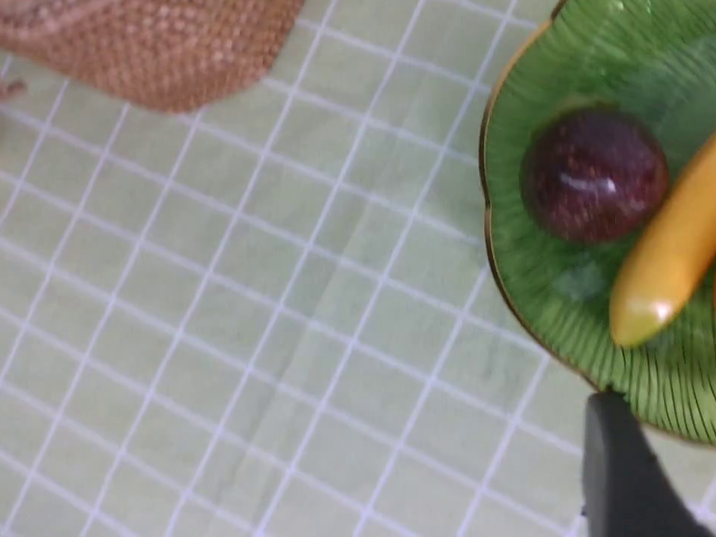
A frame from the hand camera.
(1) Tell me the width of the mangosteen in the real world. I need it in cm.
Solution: 6.0cm
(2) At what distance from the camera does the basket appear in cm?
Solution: 32.3cm
